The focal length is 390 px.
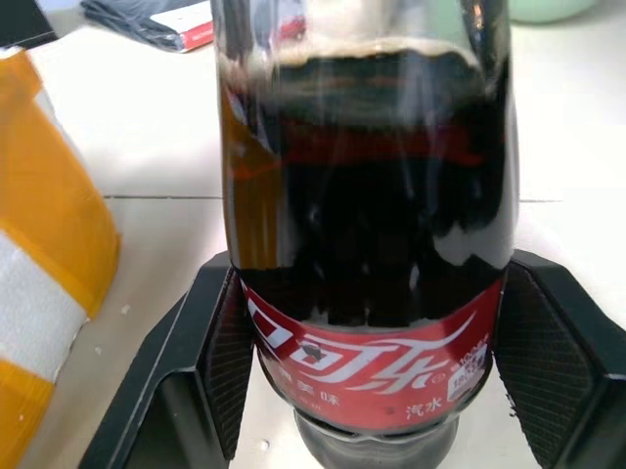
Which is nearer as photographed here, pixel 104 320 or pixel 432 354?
pixel 432 354

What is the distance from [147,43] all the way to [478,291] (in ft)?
1.458

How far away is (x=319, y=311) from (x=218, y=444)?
0.097ft

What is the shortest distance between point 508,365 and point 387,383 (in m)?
0.029

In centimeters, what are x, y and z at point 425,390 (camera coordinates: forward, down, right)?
(6.3, 2.6, 1.9)

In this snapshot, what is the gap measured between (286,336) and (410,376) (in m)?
0.021

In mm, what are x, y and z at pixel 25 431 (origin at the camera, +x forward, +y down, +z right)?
(141, 73, -105)

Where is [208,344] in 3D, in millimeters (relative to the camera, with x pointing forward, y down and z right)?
(60, 17, -16)

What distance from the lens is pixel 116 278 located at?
19.6 cm

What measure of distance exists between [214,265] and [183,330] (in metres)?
0.017

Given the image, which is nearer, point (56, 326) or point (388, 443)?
point (388, 443)

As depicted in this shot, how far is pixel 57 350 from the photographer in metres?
0.157

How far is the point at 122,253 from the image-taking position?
0.206 meters

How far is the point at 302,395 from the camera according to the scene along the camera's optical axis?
2.74 inches

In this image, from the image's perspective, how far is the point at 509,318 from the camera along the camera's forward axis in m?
0.075

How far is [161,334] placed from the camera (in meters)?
0.062

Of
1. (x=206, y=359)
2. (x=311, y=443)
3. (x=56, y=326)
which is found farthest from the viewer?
(x=56, y=326)

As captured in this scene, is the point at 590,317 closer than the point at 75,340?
Yes

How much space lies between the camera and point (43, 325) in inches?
5.85

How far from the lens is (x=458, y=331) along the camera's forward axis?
0.199 feet

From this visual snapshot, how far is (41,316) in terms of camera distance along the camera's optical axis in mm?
147

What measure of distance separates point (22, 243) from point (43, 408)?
0.219 ft

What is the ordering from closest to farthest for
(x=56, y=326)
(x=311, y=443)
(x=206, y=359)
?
(x=206, y=359)
(x=311, y=443)
(x=56, y=326)
